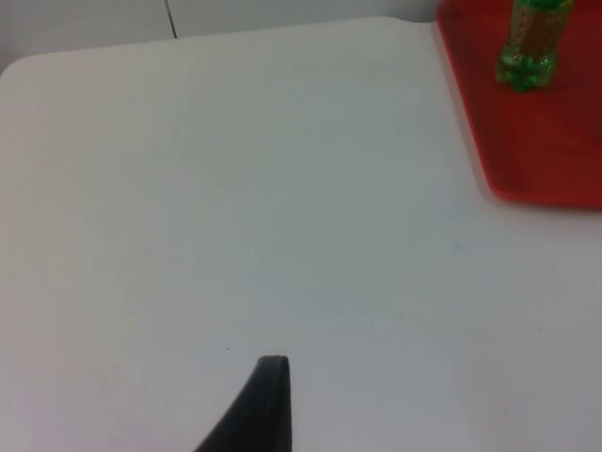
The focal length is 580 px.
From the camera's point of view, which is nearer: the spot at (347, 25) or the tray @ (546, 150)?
The tray @ (546, 150) is closer to the camera.
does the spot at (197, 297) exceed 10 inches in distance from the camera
Yes.
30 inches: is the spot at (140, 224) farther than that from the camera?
No.
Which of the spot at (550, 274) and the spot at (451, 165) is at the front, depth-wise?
It's the spot at (550, 274).
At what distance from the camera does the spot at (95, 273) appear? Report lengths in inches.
The depth is 19.6 inches.
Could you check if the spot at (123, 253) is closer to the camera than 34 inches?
Yes.
